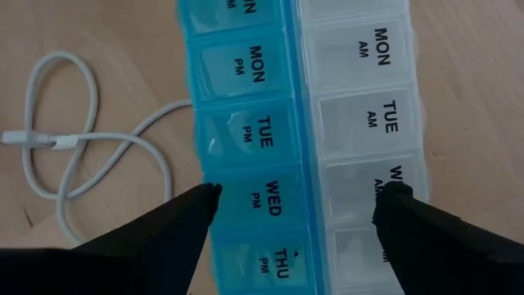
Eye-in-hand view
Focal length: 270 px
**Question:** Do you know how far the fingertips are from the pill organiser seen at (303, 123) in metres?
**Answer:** 0.029

